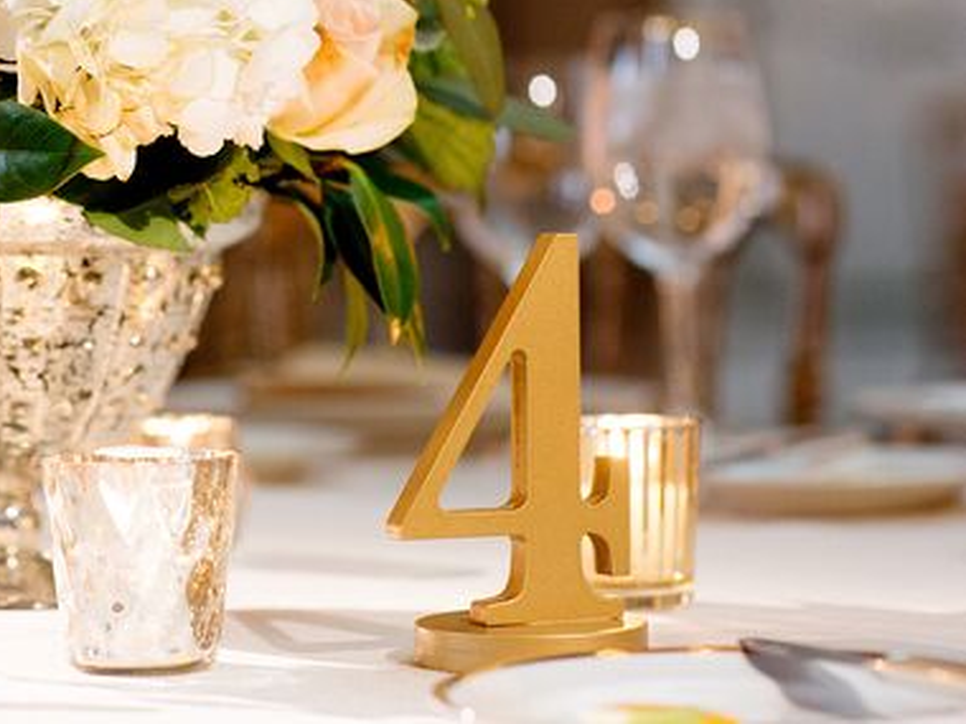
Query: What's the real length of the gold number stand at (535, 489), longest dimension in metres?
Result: 0.15m.
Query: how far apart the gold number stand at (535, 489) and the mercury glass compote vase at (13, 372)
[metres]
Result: 0.23m.
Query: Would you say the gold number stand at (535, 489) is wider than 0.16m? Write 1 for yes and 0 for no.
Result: 0
